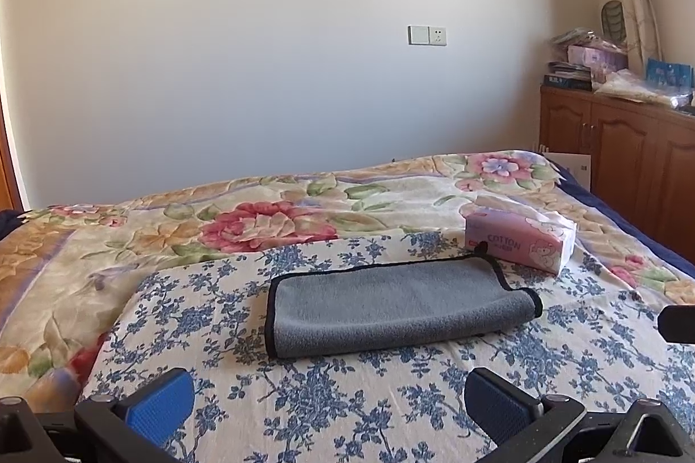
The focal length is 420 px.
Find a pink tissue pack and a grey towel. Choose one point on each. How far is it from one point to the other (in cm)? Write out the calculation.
Pink tissue pack: at (537, 241), depth ≈ 52.9 cm
Grey towel: at (399, 305), depth ≈ 47.6 cm
Difference across the image ≈ 22.0 cm
Depth difference = 52.9 − 47.6 = 5.3 cm
Total distance = √(difference across the image² + depth difference²) = √(22.0² + 5.3²) = 22.6 cm
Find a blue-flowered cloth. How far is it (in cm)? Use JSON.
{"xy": [367, 420], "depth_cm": 33.2}
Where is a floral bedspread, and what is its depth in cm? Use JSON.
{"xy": [26, 325], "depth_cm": 50.1}
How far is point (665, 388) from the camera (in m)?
0.308
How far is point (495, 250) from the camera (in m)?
0.583
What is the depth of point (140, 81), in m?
1.491
